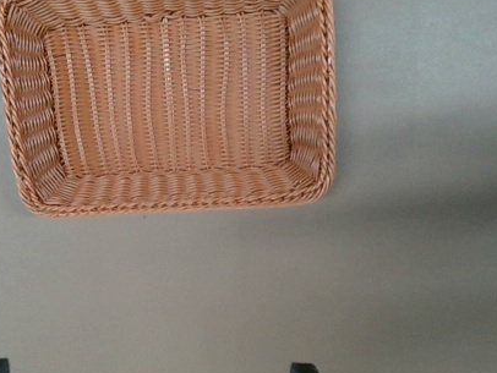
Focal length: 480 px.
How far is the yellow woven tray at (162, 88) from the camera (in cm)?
49.9
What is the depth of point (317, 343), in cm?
61.5
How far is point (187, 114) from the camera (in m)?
0.56
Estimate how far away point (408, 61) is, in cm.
53.9
